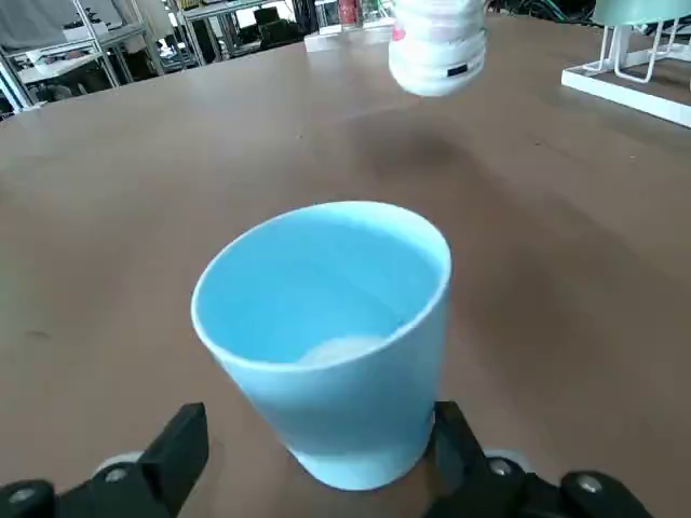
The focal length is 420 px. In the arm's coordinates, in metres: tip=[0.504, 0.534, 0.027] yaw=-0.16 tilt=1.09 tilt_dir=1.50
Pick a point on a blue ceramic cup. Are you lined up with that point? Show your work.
Blue ceramic cup: at (320, 307)
Going straight down, the gripper lands at: (335, 441)
Offset right in the picture ≈ 0.002 m
Offset up in the picture ≈ 0.029 m
Picture right, in the arm's axes = (cos(yaw), sin(yaw)) = (cos(-0.16), sin(-0.16)) = (0.987, -0.159)
Picture up, in the arm's axes = (-sin(yaw), cos(yaw)) = (0.159, 0.987)
Move = offset right × picture right + offset up × picture up = 0.002 × (0.987, -0.159) + 0.029 × (0.159, 0.987) = (0.007, 0.028) m
Goal = tip + move = (0.504, 0.534) + (0.007, 0.028) = (0.511, 0.562) m
Length of the move = √(0.007² + 0.028²) = 0.029 m
Lined up (within 0.02 m)? 0.029 ≥ 0.02, so no
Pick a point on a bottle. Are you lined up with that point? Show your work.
Bottle: at (437, 48)
Going straight down, the gripper lands at: (335, 441)
Offset right in the picture ≈ 0.080 m
Offset up in the picture ≈ 0.182 m
Picture right, in the arm's axes = (cos(yaw), sin(yaw)) = (cos(-0.16), sin(-0.16)) = (0.987, -0.159)
Picture up, in the arm's axes = (-sin(yaw), cos(yaw)) = (0.159, 0.987)
Move = offset right × picture right + offset up × picture up = 0.080 × (0.987, -0.159) + 0.182 × (0.159, 0.987) = (0.108, 0.167) m
Goal = tip + move = (0.504, 0.534) + (0.108, 0.167) = (0.612, 0.701) m
Length of the move = √(0.108² + 0.167²) = 0.199 m
Lined up (within 0.02 m)? 0.199 ≥ 0.02, so no
